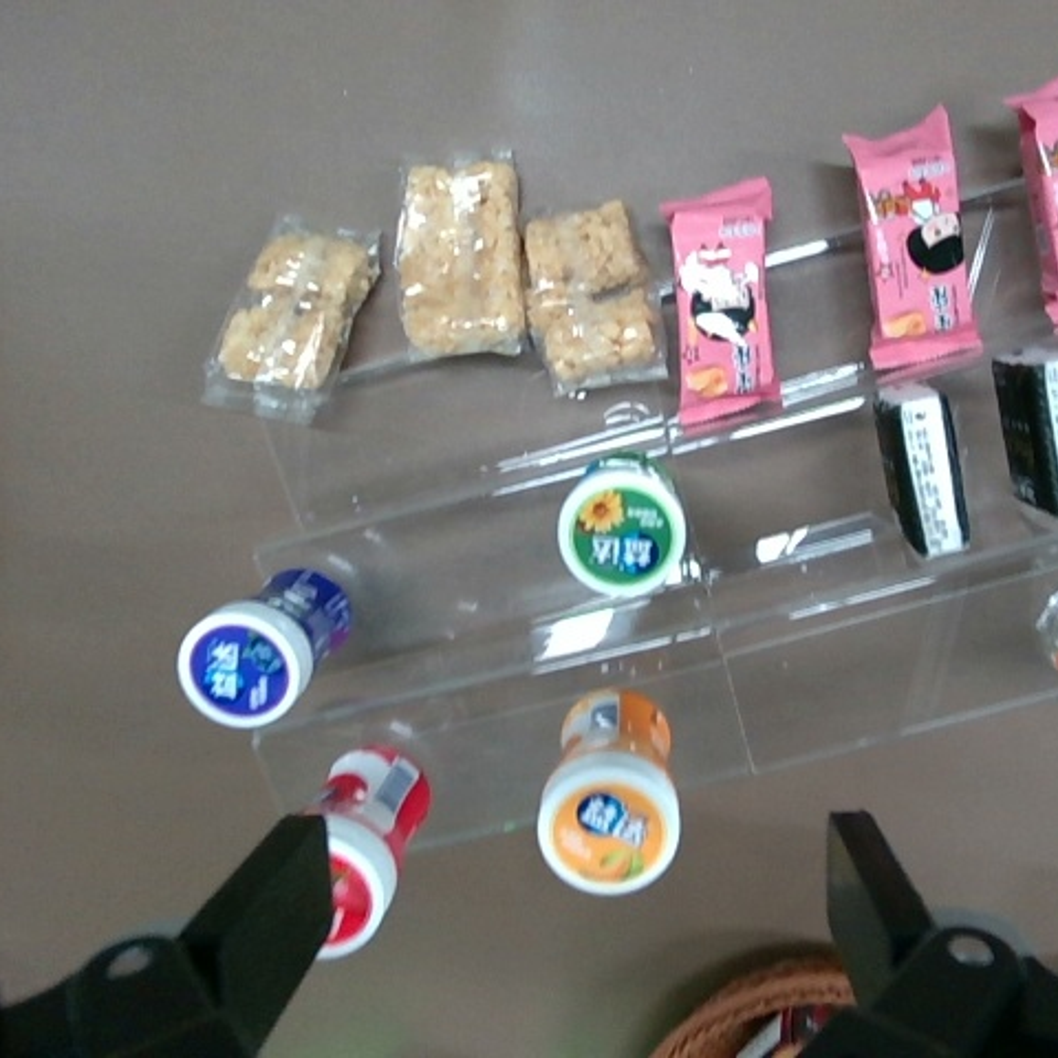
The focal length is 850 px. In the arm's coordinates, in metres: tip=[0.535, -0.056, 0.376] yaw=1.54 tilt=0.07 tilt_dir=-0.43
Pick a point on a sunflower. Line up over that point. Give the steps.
Sunflower: pixel (602, 512)
Going straight down, the gripper lands at: (633, 556)
Error right in the image ≈ -0.013 m
Error up in the image ≈ 0.020 m
Image right, in the arm's axes = (cos(yaw), sin(yaw)) = (cos(1.54), sin(1.54)) = (0.031, 1.000)
Image up, in the arm's axes = (-sin(yaw), cos(yaw)) = (-1.000, 0.031)
Move = error right × image right + error up × image up = -0.013 × (0.031, 1.000) + 0.020 × (-1.000, 0.031) = (-0.020, -0.012) m
New position = tip + move = (0.535, -0.056) + (-0.020, -0.012) = (0.515, -0.068) m
Distance to move = √((-0.020)² + (-0.012)²) = 0.023 m
Lined up to begin with (within 0.02 m)? 0.023 ≥ 0.02, so no
